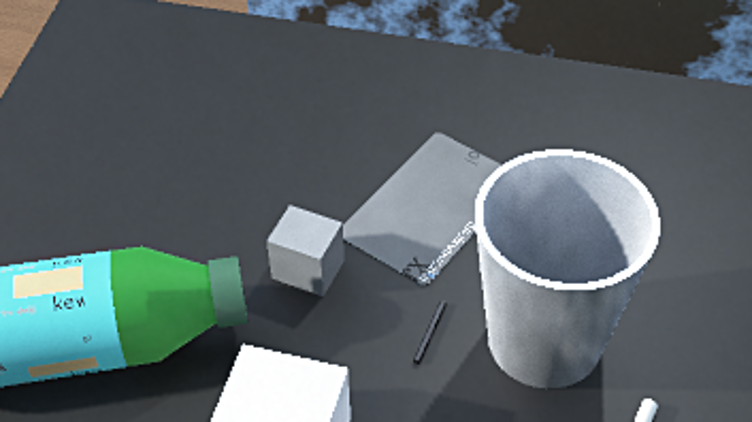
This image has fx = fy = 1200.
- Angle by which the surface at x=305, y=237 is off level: 0°
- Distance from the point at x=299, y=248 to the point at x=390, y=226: 6.1 centimetres
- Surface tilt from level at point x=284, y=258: 89°
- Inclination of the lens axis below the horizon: 49°
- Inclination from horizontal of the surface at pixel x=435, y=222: 0°
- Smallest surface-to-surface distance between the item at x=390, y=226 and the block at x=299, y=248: 1.0 centimetres
